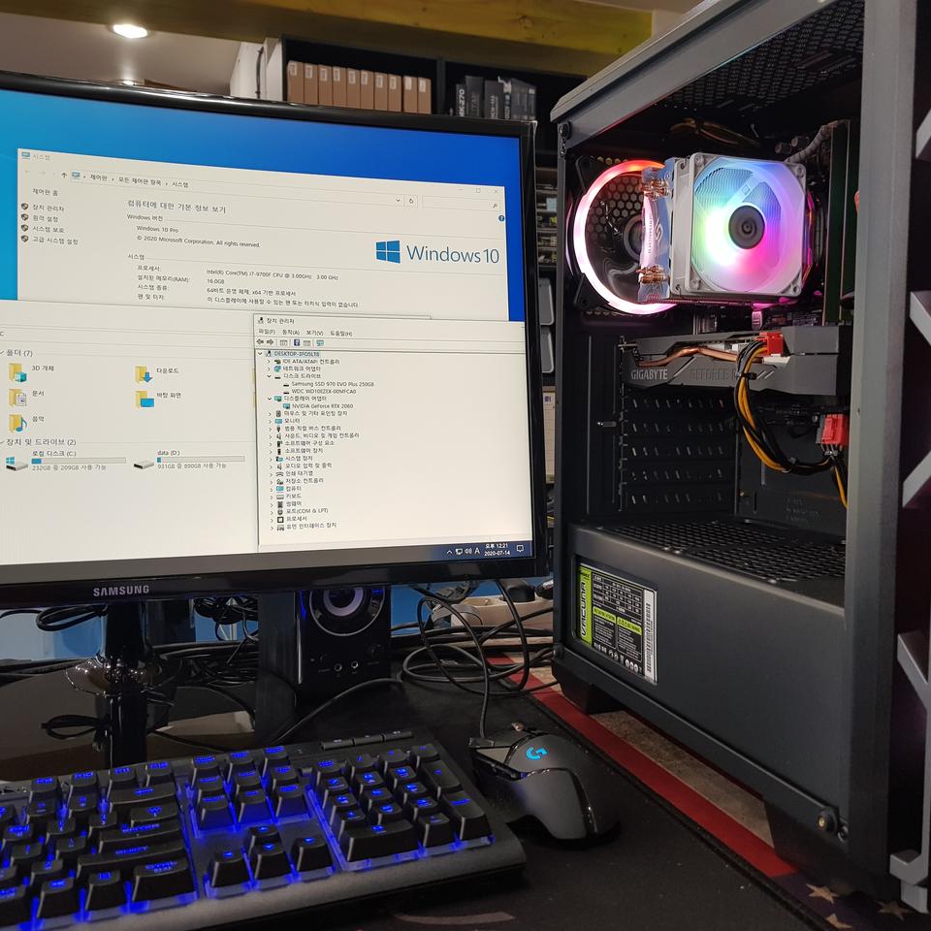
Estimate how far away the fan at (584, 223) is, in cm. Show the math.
Endpoints: (618, 162), (631, 315)
Physical size ≈ 12.2 cm
Size in pixels = √((631 - 618)² + (315 - 162)²) = 154 px
Focal length ≈ 930 px
Depth = focal length · physical size / size in pixels = 930 · 12.2 / 154 = 73.7 cm
